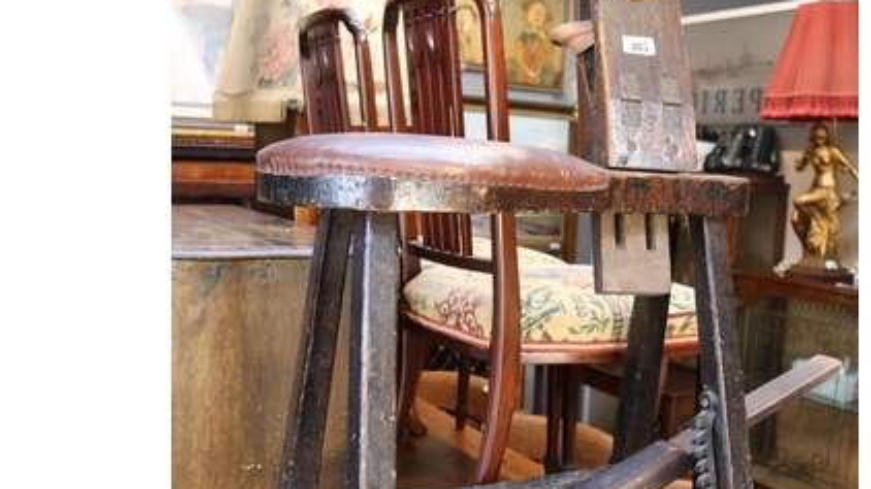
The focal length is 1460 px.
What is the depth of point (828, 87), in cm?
353.5
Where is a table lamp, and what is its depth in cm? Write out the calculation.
Pixel: (822, 106)
Endpoints: (818, 275), (820, 1)
Size in the image = √((820 − 818)² + (275 − 1)²) = 274 px
True size ≈ 67.5 cm
Depth = focal length × true size ÷ size in the image = 1460 × 67.5 ÷ 274 = 359.7 cm
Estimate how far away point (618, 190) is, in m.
1.53
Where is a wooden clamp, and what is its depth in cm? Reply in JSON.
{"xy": [628, 69], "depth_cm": 158.2}
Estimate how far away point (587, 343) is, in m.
2.03
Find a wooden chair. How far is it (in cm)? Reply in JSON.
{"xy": [496, 269], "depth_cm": 192.2}
